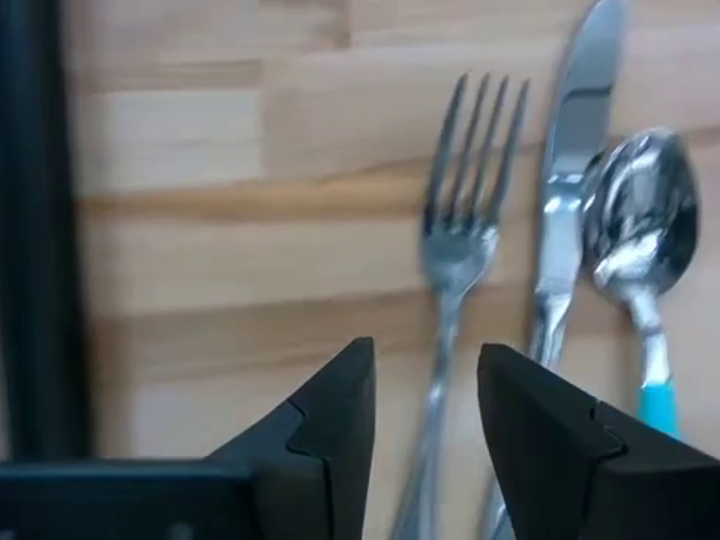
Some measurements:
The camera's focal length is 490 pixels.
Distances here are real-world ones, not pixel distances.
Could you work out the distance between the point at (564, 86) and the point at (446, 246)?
72 millimeters.
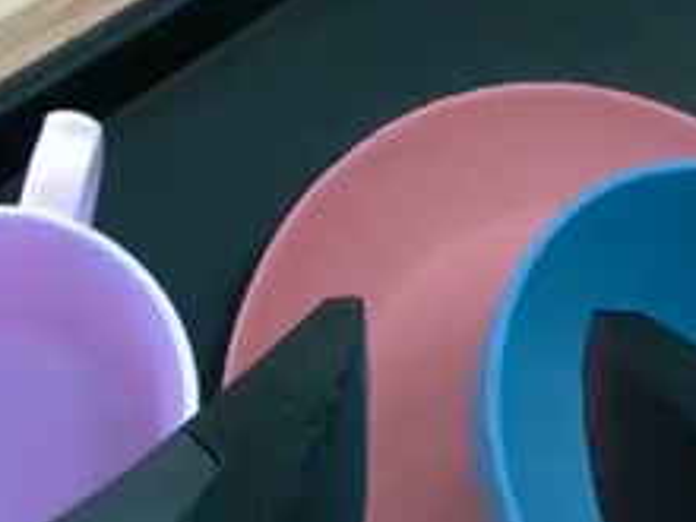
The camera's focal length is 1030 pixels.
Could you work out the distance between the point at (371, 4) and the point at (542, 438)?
165 millimeters.
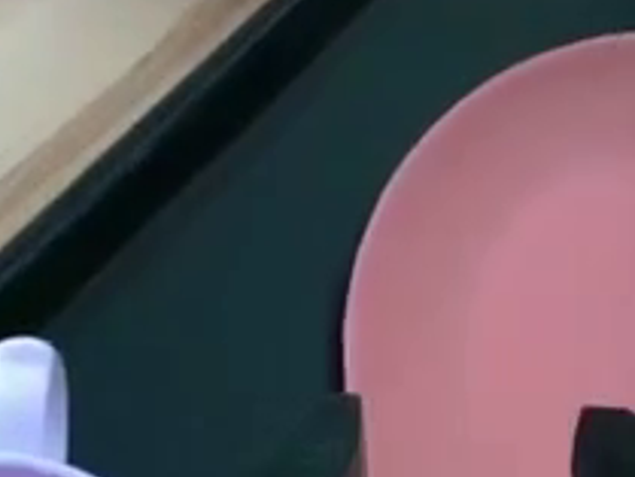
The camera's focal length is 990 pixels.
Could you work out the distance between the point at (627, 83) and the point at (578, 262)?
75 millimeters.
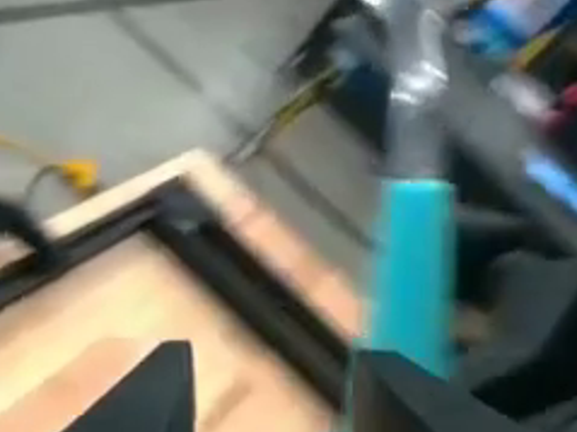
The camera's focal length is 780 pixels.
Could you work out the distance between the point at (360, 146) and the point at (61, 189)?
1843 millimeters.
